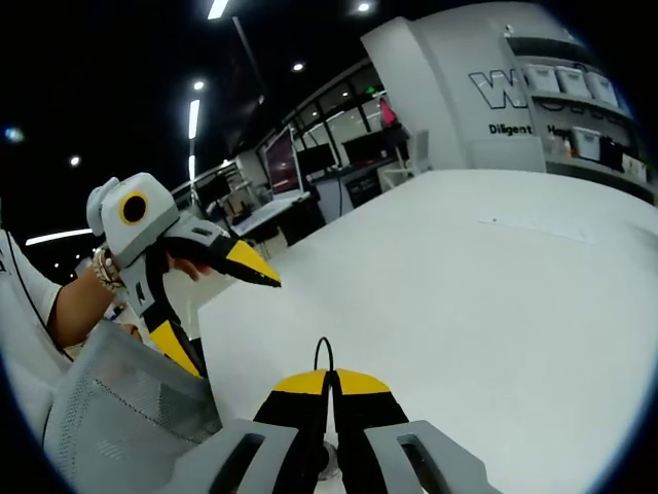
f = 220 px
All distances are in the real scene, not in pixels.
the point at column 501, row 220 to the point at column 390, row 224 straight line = 278 millimetres
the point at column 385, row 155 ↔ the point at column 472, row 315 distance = 2438 millimetres
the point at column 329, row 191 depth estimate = 2041 millimetres
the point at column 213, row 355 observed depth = 310 millimetres
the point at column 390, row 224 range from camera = 532 millimetres
